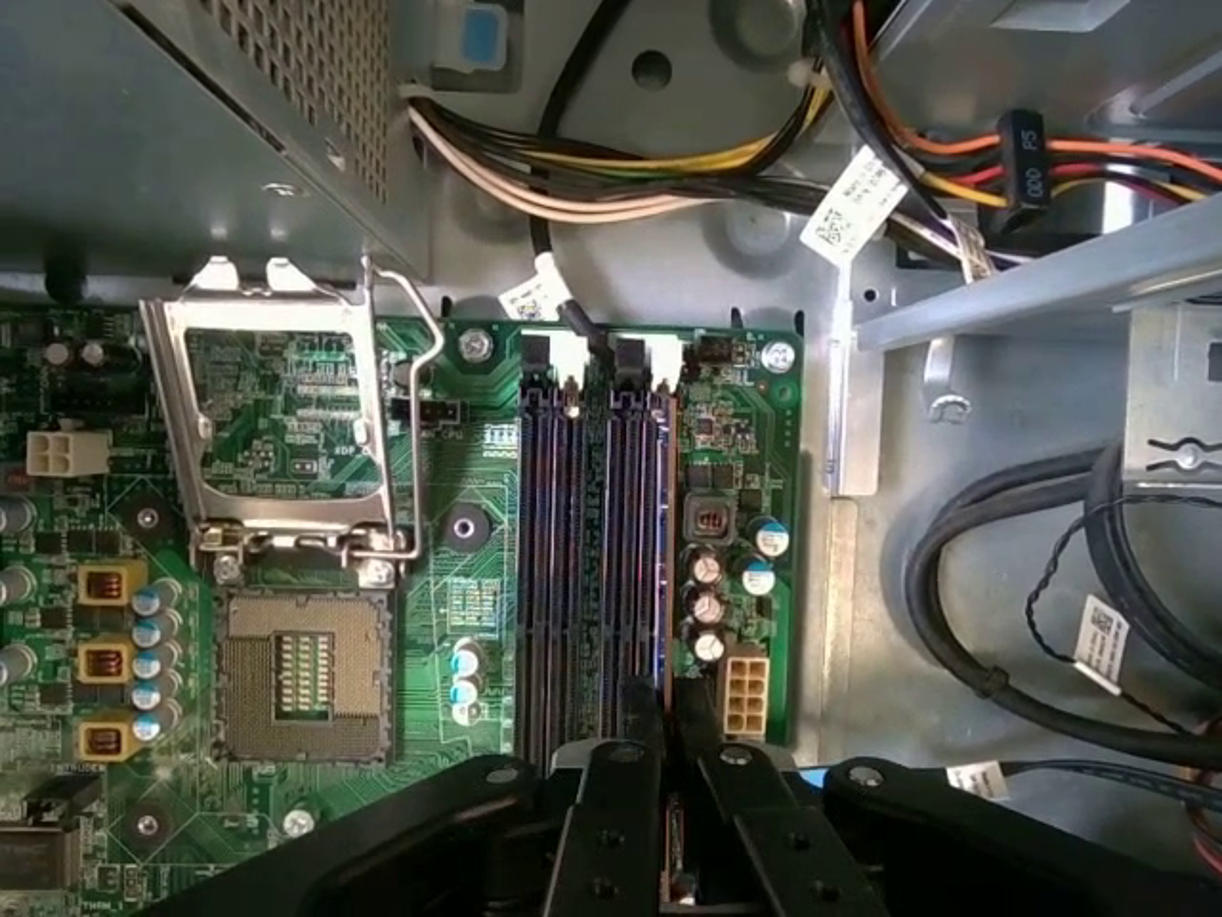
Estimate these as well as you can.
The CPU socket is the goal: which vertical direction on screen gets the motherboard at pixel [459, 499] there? down
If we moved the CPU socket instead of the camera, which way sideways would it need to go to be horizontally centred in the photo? right
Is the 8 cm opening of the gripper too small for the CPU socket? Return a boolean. False
